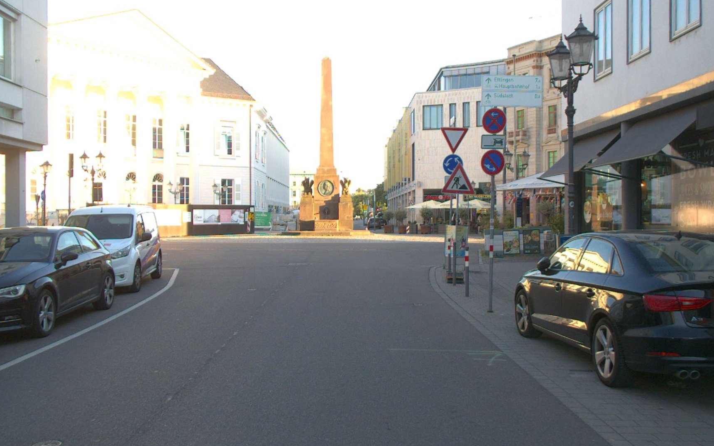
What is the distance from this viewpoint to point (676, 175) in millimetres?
15703

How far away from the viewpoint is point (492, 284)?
15.9m

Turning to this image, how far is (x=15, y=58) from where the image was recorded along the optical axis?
20621mm

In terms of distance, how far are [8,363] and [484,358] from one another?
5.23 metres

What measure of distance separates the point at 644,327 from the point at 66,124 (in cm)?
5798

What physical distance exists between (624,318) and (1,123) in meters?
18.6

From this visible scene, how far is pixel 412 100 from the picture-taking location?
2954 inches

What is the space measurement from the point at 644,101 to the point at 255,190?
2342 inches

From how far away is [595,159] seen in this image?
17.9 meters

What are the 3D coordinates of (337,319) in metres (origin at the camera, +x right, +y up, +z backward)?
(-0.29, -1.40, -10.23)

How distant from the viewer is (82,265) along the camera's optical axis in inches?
402

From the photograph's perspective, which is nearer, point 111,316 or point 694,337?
point 694,337

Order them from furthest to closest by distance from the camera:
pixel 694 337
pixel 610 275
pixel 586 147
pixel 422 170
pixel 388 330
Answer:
pixel 422 170 → pixel 586 147 → pixel 388 330 → pixel 610 275 → pixel 694 337

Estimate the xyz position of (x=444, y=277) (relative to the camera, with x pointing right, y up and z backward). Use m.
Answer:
(2.26, -1.34, -17.24)

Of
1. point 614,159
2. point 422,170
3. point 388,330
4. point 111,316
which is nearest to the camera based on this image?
point 388,330

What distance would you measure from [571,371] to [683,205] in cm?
1021

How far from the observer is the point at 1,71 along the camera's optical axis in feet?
66.5

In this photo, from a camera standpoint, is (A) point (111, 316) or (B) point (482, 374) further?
(A) point (111, 316)

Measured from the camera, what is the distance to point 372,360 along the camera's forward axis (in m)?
7.35

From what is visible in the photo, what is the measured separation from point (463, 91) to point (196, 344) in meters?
64.5

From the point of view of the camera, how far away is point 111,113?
5596cm

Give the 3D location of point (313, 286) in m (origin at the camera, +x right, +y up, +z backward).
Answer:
(-0.96, -1.34, -14.85)

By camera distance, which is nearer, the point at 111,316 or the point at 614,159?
the point at 111,316
